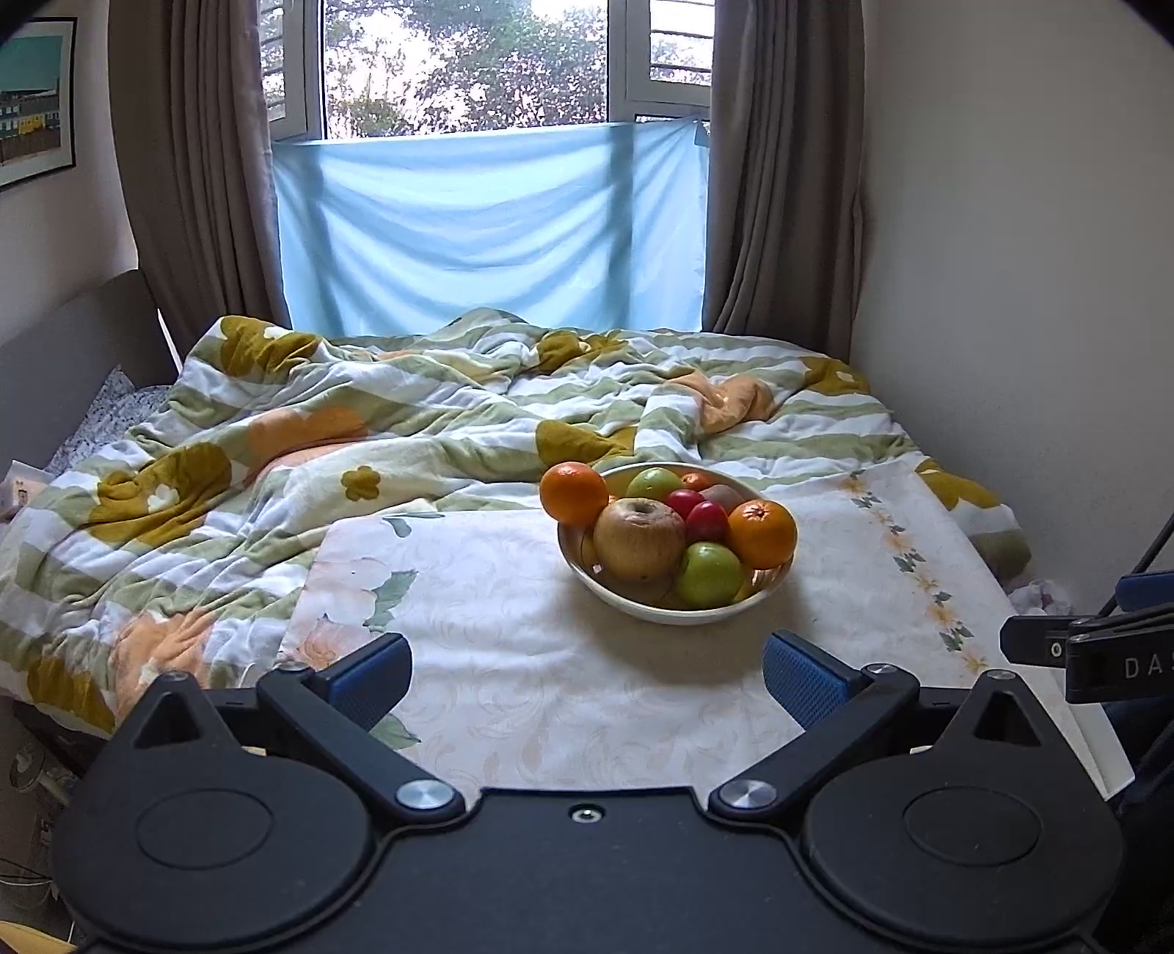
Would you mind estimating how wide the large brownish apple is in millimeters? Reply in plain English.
Side to side, the width of the large brownish apple is about 67 mm.
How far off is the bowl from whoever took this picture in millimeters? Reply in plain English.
Seen from the camera, the bowl lies at a depth of 416 mm.
